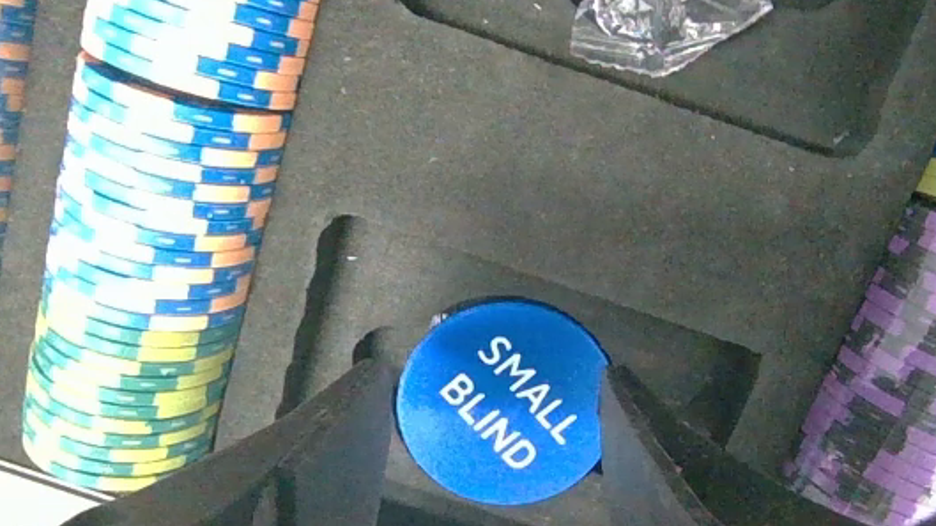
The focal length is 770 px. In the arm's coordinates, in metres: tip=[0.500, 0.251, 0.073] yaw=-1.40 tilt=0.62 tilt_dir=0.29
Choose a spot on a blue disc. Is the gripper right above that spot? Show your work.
Blue disc: pixel (498, 392)
Where the gripper would land: (500, 347)
Error right in the picture ≈ -0.001 m
Error up in the picture ≈ -0.011 m
Picture right, in the arm's axes = (cos(yaw), sin(yaw)) = (cos(-1.40), sin(-1.40)) = (0.170, -0.985)
Picture up, in the arm's axes = (-sin(yaw), cos(yaw)) = (0.985, 0.170)
Move = error right × picture right + error up × picture up = -0.001 × (0.170, -0.985) + (-0.011) × (0.985, 0.170) = (-0.011, -0.001) m
Goal = tip + move = (0.500, 0.251) + (-0.011, -0.001) = (0.489, 0.250) m
Length of the move = √((-0.011)² + (-0.001)²) = 0.011 m
Lined up (within 0.02 m)? 0.011 < 0.02, so yes
